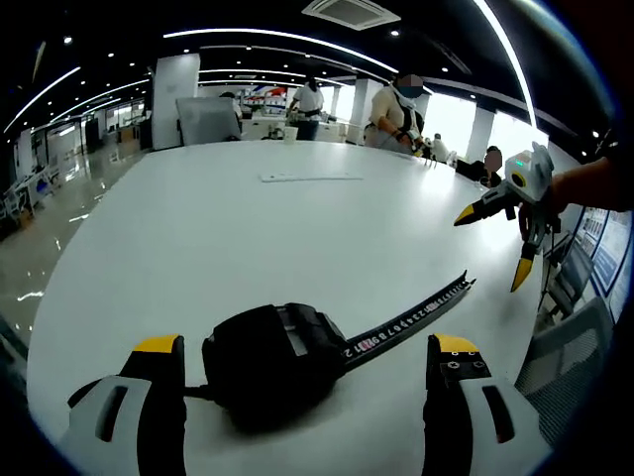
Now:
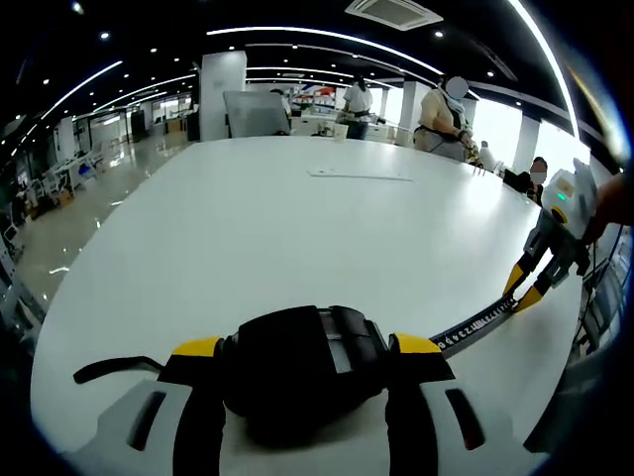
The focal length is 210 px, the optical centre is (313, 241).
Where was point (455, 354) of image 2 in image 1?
[410, 336]
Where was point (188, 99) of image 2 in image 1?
[141, 105]
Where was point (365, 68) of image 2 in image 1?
[317, 68]
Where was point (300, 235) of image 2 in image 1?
[258, 241]
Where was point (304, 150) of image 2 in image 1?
[256, 154]
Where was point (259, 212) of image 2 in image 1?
[216, 222]
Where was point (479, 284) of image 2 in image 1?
[432, 271]
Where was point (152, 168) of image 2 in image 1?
[107, 180]
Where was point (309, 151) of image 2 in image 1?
[261, 155]
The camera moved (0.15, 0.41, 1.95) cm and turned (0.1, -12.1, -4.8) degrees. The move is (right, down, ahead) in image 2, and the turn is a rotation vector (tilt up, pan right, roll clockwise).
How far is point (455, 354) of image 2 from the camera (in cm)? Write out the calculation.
Match in image 1: (410, 336)
Lens distortion: too large to triangulate
Depth by eye ~ 14.3 cm
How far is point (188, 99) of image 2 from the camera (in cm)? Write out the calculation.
Match in image 1: (141, 105)
Lens distortion: too large to triangulate
Depth by eye ~ 333.5 cm
